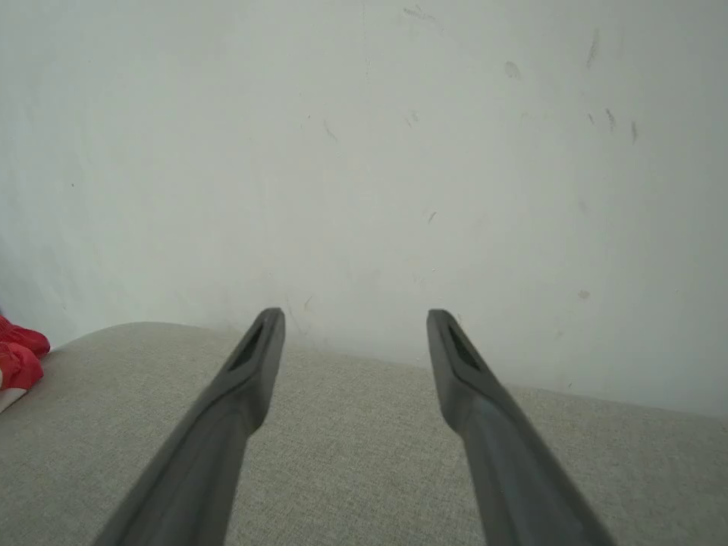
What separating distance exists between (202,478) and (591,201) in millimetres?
367

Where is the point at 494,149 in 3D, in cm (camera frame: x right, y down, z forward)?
(12.1, -11.6, 35.0)

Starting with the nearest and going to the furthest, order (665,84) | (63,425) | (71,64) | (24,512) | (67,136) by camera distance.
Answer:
(24,512) < (665,84) < (63,425) < (71,64) < (67,136)

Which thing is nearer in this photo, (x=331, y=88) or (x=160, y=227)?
(x=331, y=88)

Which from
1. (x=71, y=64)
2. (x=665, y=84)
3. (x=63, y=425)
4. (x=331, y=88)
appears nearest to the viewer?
(x=665, y=84)

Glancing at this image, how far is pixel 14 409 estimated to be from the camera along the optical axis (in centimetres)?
35.4

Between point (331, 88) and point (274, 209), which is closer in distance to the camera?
point (331, 88)

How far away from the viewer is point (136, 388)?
1.226ft

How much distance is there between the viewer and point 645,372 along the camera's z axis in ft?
1.217

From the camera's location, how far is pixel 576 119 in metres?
0.311

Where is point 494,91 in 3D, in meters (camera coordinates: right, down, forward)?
(0.115, -0.161, 0.330)

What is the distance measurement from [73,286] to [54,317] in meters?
0.238

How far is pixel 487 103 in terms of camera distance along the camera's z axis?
13.26 inches

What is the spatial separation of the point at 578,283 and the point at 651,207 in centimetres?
9.2

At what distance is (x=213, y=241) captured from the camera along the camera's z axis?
60.9 cm

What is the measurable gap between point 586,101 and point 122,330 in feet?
2.018

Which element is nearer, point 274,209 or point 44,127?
point 274,209

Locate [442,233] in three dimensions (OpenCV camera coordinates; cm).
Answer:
(8.5, -4.4, 41.3)

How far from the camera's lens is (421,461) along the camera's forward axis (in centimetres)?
25.7

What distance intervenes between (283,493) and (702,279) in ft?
1.239

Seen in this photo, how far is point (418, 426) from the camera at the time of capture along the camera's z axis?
0.963 ft

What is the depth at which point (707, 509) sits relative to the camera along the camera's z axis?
0.206 m

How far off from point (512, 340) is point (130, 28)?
2.148 feet
